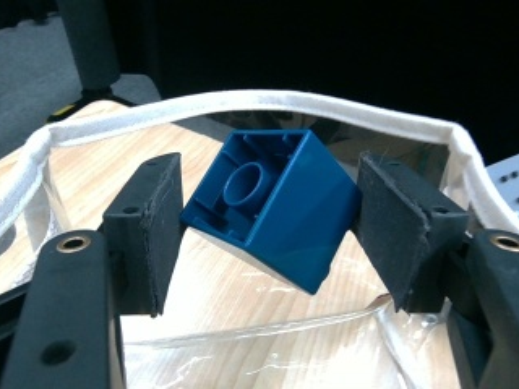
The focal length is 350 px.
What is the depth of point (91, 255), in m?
0.07
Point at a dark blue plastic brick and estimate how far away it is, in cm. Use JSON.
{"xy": [273, 209], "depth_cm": 9.3}
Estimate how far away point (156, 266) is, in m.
0.08
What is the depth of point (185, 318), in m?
0.29
